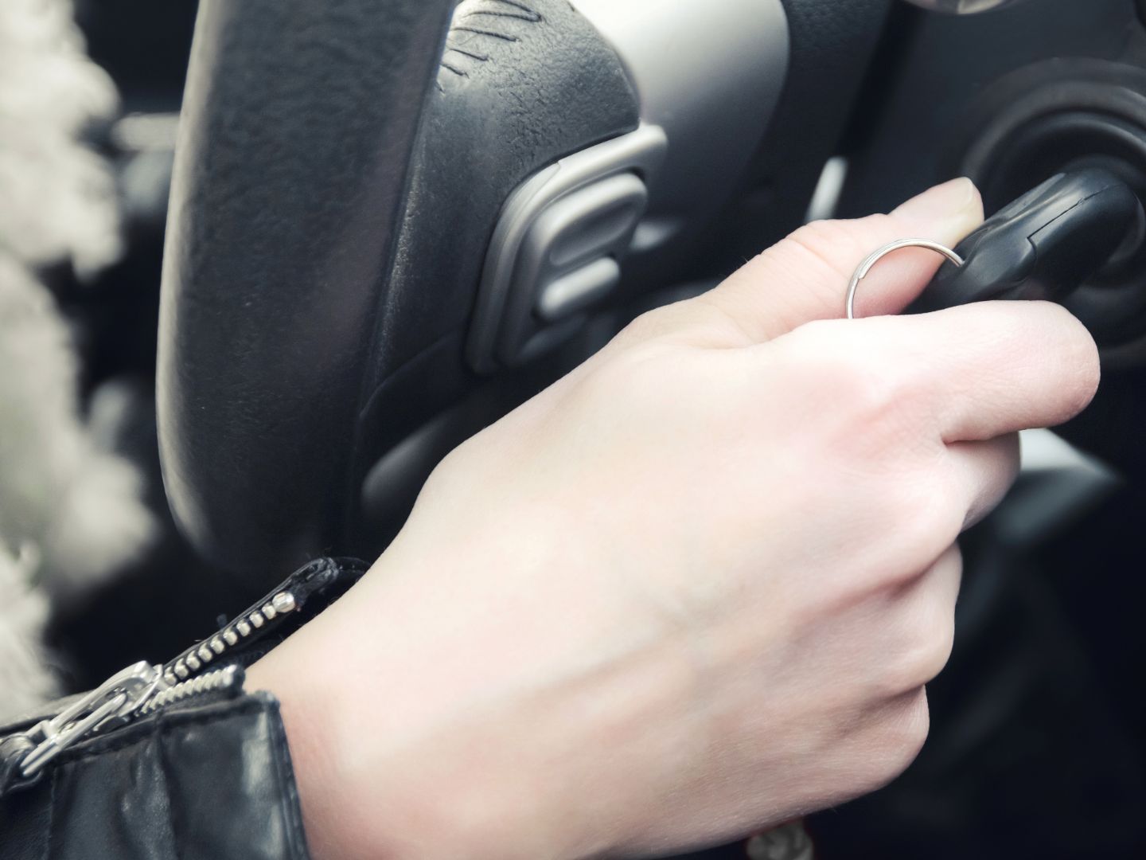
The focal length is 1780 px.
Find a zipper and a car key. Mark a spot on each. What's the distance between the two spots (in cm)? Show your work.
Zipper: at (152, 686), depth ≈ 24.8 cm
Car key: at (1041, 240), depth ≈ 26.3 cm
Offset in the image plane ≈ 14.1 cm
Depth offset = 26.3 - 24.8 = 1.5 cm
Total distance = √(offset in the image plane² + depth offset²) = √(14.1² + 1.5²) = 14.2 cm
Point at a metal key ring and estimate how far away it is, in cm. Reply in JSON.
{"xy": [888, 252], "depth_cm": 26.2}
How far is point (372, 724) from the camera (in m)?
0.239
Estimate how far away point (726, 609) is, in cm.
23.8
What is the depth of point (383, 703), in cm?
23.9
